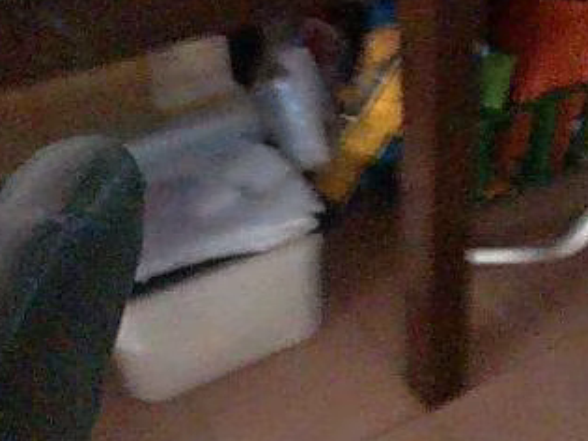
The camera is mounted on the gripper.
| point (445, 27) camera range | 69 cm |
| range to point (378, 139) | 108 cm |
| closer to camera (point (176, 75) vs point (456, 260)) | point (456, 260) |
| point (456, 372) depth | 103 cm |
